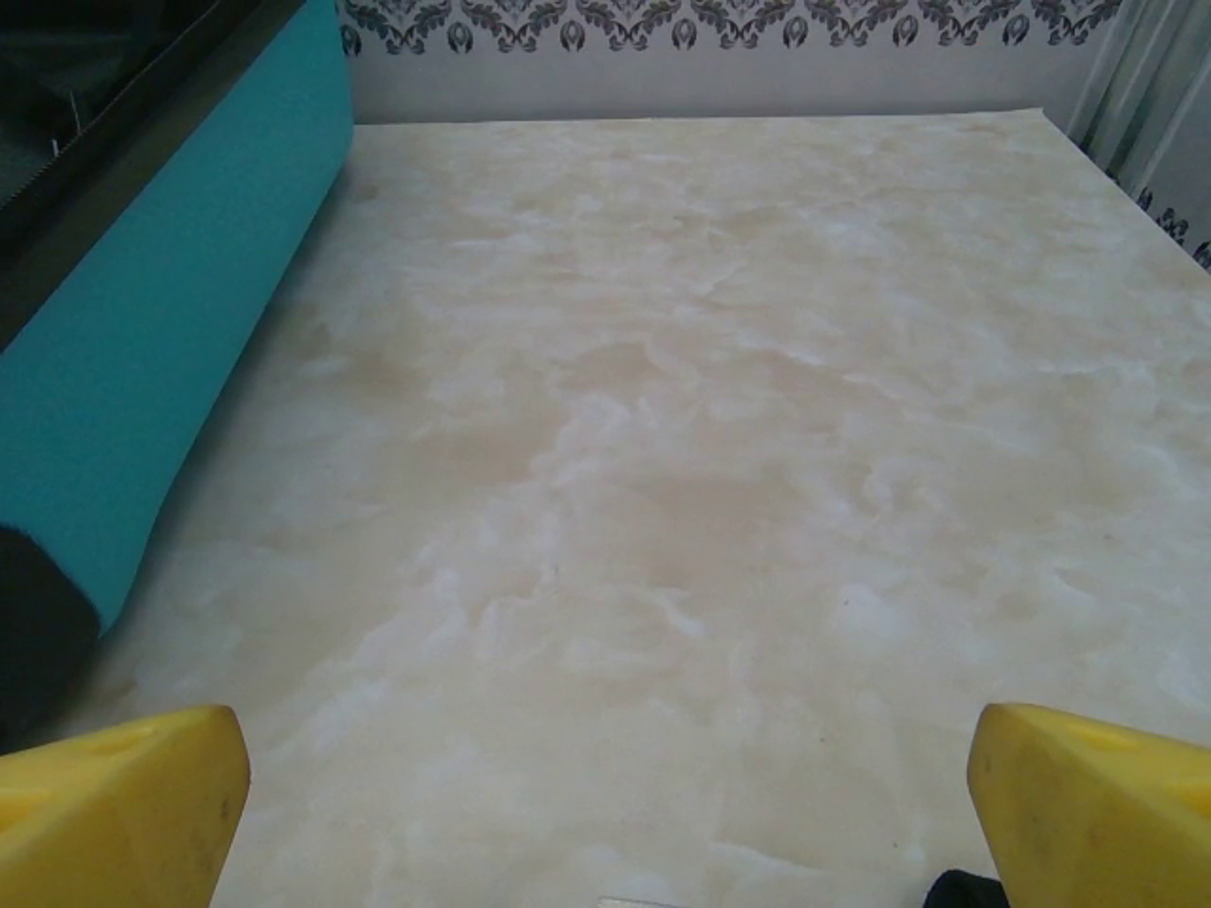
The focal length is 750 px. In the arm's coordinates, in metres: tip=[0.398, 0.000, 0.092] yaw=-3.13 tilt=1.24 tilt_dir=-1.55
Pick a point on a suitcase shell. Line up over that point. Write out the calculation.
Suitcase shell: at (152, 341)
Spot straight below the gripper: below the image
Error right in the image ≈ -0.118 m
Error up in the image ≈ 0.117 m
Image right, in the arm's axes = (cos(yaw), sin(yaw)) = (cos(-3.13), sin(-3.13)) = (-1.000, -0.012)
Image up, in the arm's axes = (-sin(yaw), cos(yaw)) = (0.012, -1.000)
Move = error right × image right + error up × image up = -0.118 × (-1.000, -0.012) + 0.117 × (0.012, -1.000) = (0.119, -0.116) m
Target = tip + move = (0.398, 0.000) + (0.119, -0.116) = (0.517, -0.116) m
Distance to move = √(0.119² + (-0.116)²) = 0.166 m
Lined up already (within 0.02 m)? 0.166 ≥ 0.02, so no
